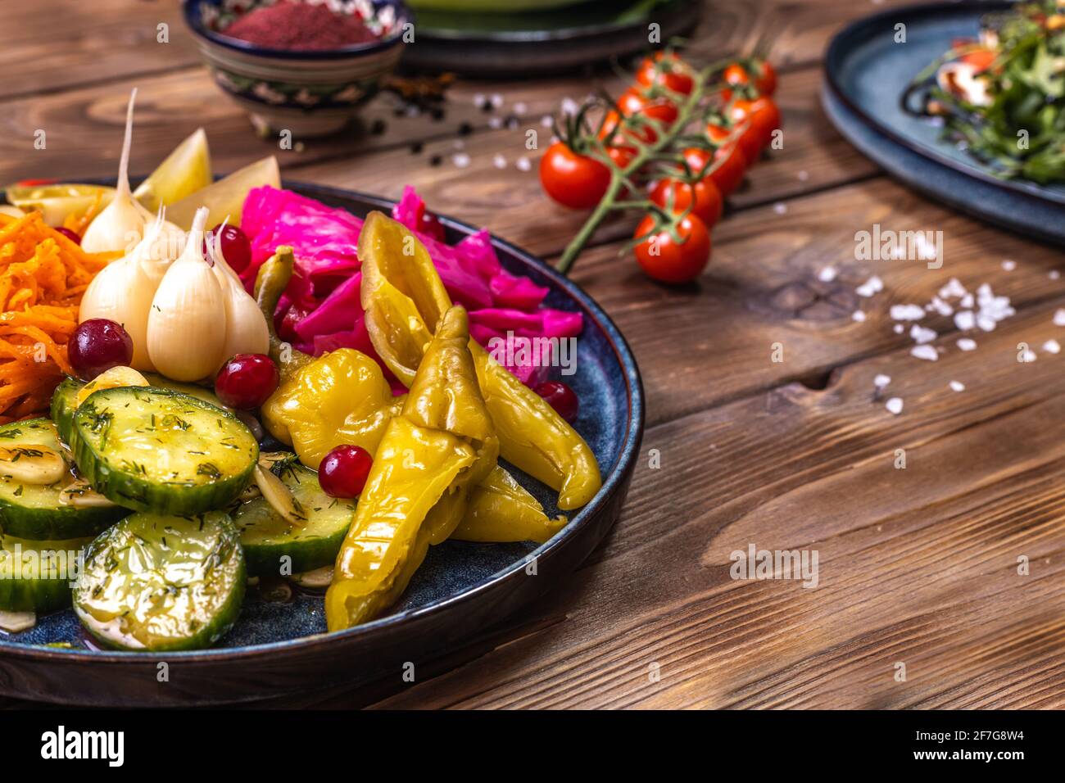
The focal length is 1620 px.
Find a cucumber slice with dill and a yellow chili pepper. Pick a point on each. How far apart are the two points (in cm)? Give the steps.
Cucumber slice with dill: pixel (160, 450), depth ~ 35.7 cm
Yellow chili pepper: pixel (415, 479), depth ~ 37.5 cm
Offset across the image ~ 5.5 cm
Depth offset = 37.5 - 35.7 = 1.8 cm
Distance = sqrt(offset across the image**2 + depth offset**2) = sqrt(5.5**2 + 1.8**2) = 5.8 cm
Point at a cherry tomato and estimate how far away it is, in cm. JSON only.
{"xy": [673, 252], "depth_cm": 52.7}
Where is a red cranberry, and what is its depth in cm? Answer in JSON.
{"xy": [246, 380], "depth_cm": 39.5}
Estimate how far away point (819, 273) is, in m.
0.553
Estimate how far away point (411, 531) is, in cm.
36.7
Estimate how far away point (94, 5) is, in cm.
74.3
